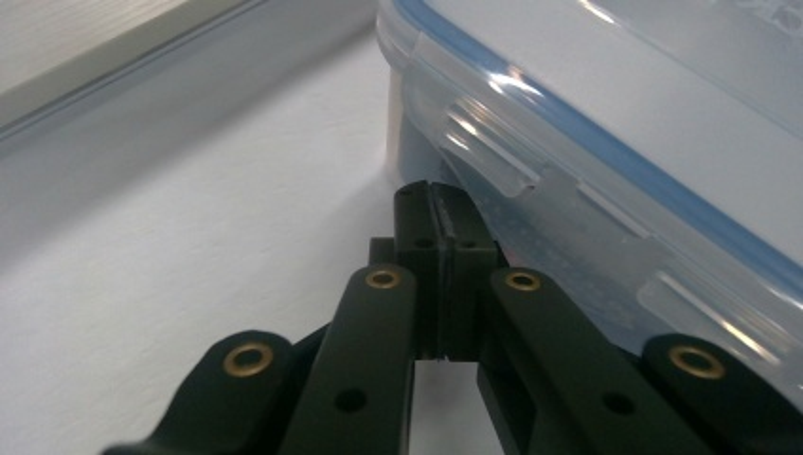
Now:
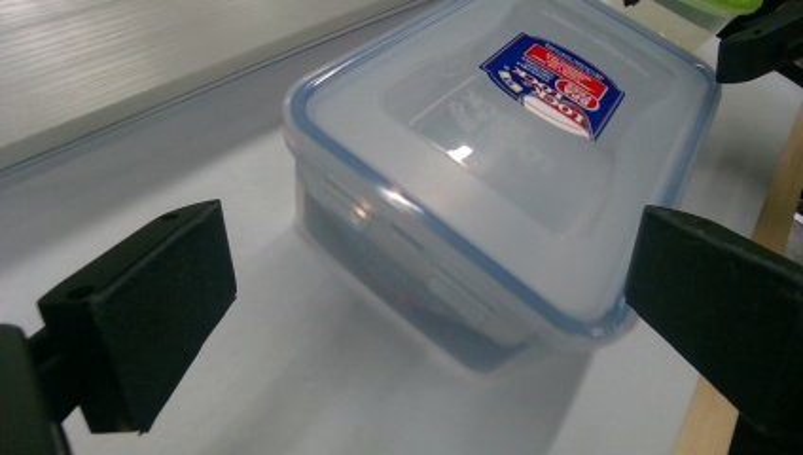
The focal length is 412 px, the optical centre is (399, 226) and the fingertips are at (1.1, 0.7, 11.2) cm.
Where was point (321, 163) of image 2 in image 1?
[445, 78]
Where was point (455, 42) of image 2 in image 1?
out of view
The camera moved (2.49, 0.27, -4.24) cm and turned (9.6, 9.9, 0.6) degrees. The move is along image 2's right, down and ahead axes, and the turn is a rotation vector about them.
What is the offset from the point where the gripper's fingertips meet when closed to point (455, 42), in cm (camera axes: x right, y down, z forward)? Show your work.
Same point in image 1: out of view, so can't triangulate
Depth ~ 16.2 cm
Right of the camera = (x - centre x) * depth / focal length = (455 - 399) * 16.2 / 412 = 2.2 cm
Down from the camera = (y - centre y) * depth / focal length = (42 - 226) * 16.2 / 412 = -7.2 cm
From the fingertips = (right, down, depth) - fingertips = (2.2, -7.2, 16.2) - (1.1, 0.7, 11.2) = (1.1, -7.9, 5.0) cm
Between the fingers? no
